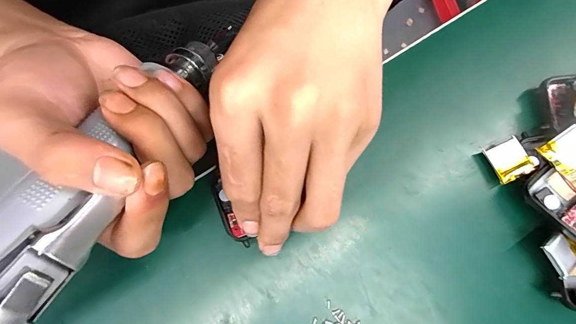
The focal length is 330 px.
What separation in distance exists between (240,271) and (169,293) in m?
0.040

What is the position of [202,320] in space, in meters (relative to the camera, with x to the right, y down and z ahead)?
(-0.045, 0.085, 0.185)

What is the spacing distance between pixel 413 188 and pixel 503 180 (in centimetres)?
5.1

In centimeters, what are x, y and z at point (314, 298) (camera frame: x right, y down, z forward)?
(1.5, 7.5, 18.3)

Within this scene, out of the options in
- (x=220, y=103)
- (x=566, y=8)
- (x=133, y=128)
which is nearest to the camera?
(x=220, y=103)

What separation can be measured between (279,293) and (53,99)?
0.463ft

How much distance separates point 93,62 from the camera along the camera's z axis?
17.8 centimetres

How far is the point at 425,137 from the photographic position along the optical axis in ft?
0.644

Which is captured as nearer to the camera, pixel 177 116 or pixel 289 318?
pixel 177 116

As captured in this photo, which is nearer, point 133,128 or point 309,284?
point 133,128

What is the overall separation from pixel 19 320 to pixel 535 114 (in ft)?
0.858

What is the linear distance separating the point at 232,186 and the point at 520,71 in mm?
200

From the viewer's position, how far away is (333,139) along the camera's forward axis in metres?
0.125

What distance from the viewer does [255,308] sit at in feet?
0.605

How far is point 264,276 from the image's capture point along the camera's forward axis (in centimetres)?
18.7

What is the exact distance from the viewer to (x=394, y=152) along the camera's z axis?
0.643ft

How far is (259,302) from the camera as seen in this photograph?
0.607 ft

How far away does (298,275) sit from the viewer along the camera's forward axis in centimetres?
18.6

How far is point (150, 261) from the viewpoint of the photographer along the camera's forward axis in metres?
0.193

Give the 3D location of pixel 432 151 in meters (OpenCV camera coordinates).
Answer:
(0.088, -0.007, 0.194)

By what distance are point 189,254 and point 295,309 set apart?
2.60 inches

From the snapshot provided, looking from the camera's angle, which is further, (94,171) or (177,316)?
(177,316)

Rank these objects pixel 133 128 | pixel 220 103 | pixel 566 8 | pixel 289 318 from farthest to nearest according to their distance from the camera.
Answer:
pixel 566 8
pixel 289 318
pixel 133 128
pixel 220 103
